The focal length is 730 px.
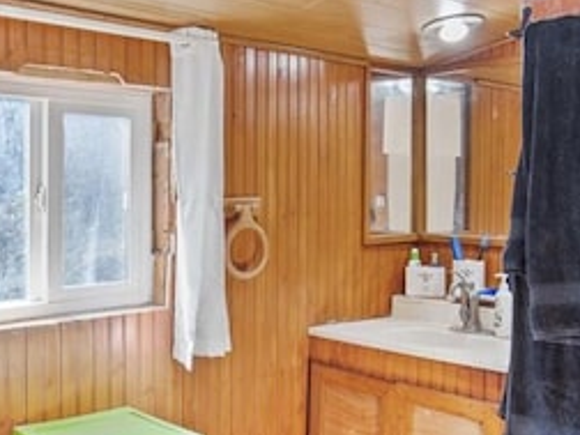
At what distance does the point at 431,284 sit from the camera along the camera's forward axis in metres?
2.94

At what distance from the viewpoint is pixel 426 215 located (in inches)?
119

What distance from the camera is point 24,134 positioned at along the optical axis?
2066 millimetres

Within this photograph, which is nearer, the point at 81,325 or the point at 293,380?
the point at 81,325

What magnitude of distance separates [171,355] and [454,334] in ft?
3.37

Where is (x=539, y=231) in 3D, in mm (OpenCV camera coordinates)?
(433, 22, 1268)

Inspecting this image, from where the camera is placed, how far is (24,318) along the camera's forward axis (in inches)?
81.1

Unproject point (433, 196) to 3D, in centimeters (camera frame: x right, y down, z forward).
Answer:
(59, -9, 300)

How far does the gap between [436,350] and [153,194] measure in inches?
40.0

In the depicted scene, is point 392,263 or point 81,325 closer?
point 81,325

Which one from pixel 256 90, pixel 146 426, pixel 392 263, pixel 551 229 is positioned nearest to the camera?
pixel 551 229

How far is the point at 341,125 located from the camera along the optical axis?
2.78 m

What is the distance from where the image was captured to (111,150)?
2.26 metres

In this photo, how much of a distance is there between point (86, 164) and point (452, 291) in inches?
58.0

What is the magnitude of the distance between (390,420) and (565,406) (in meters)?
1.15

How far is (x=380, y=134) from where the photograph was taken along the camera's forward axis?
2944 millimetres

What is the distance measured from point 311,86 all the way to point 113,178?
0.83 meters

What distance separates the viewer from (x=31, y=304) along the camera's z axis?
210 cm

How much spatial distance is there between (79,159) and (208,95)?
0.44 meters

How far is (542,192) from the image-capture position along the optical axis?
127cm

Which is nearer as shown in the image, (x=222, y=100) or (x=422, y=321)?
(x=222, y=100)

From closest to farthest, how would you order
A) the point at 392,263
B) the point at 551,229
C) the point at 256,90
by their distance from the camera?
the point at 551,229 → the point at 256,90 → the point at 392,263

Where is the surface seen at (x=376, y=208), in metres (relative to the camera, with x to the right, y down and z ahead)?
(0.35, -0.04, 2.94)
